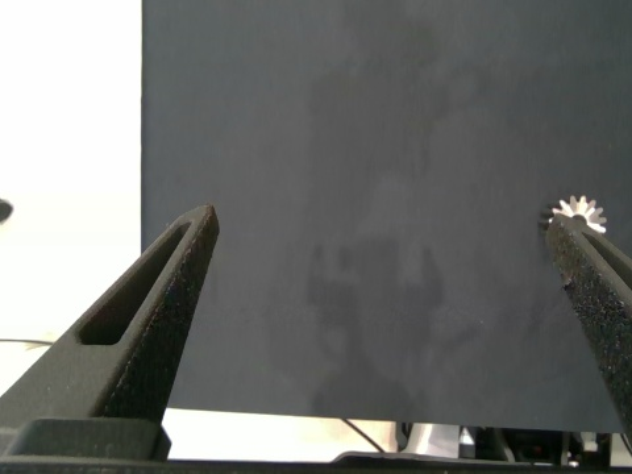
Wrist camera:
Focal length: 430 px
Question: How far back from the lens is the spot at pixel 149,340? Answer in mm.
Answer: 82

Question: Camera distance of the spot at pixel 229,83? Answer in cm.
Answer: 44.7

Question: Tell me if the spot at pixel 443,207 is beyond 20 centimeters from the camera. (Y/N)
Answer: Y

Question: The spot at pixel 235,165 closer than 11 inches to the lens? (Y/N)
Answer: N

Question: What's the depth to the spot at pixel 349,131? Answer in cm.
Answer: 43.2

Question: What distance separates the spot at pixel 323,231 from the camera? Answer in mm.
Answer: 440

